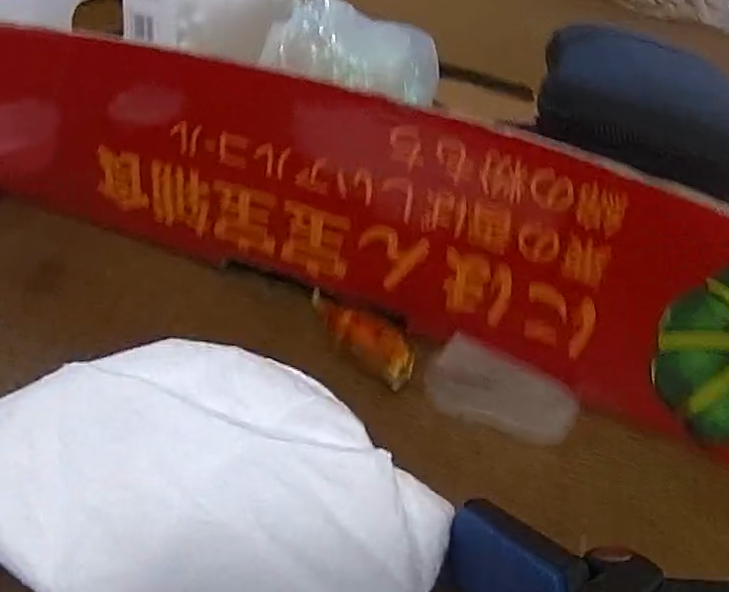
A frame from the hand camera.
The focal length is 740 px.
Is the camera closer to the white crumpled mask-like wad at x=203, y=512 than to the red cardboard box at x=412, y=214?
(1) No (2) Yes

2

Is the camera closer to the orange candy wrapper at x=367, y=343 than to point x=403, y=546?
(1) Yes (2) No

2

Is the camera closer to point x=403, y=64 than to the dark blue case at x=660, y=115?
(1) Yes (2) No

2

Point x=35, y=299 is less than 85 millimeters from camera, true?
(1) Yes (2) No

2

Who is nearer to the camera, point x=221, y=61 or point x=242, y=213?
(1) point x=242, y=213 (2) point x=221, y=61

2

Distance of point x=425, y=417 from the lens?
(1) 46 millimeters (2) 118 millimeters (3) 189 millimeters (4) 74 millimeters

3

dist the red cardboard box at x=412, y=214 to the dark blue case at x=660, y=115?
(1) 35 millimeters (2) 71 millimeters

2

